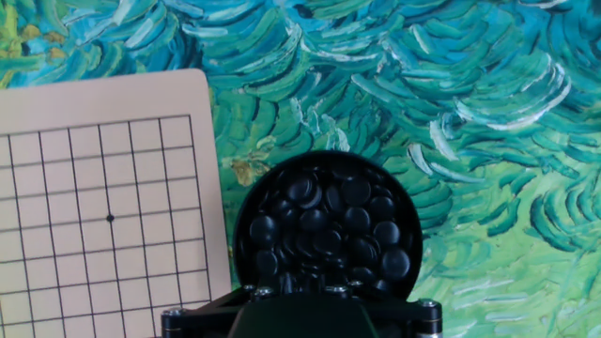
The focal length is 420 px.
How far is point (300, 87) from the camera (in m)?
0.332
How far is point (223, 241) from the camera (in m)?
0.331
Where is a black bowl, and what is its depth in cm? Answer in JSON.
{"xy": [329, 221], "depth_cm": 29.9}
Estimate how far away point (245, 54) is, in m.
0.329
